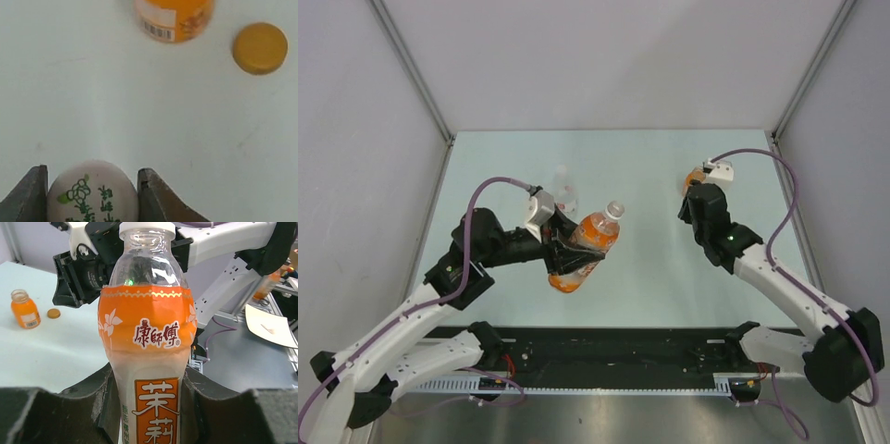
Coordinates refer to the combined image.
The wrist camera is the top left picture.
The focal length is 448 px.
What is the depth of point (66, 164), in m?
0.344
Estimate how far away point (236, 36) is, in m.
0.345
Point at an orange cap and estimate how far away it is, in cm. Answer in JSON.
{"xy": [260, 46], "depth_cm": 33.6}
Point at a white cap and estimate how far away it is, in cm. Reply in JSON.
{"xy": [91, 212], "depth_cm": 13.6}
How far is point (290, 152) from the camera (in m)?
0.323
